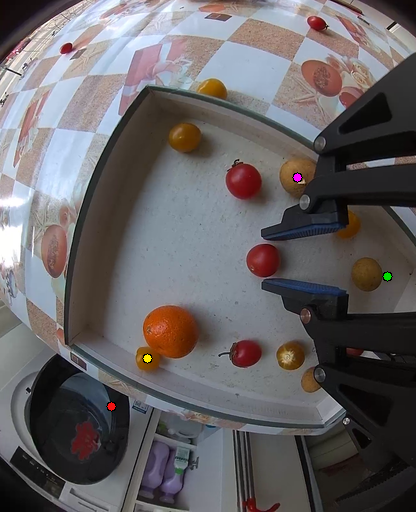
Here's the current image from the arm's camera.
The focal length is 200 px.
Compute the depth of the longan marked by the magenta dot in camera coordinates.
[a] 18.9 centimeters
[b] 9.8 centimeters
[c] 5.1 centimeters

[b] 9.8 centimeters

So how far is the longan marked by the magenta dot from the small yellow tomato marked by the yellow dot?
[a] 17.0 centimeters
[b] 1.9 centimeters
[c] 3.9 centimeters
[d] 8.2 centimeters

[a] 17.0 centimeters

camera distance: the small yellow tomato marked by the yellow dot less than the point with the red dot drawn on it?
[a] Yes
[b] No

[a] Yes

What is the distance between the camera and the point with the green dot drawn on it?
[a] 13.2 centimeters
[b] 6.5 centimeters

[a] 13.2 centimeters

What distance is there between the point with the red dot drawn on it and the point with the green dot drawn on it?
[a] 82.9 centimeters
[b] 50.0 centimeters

[a] 82.9 centimeters

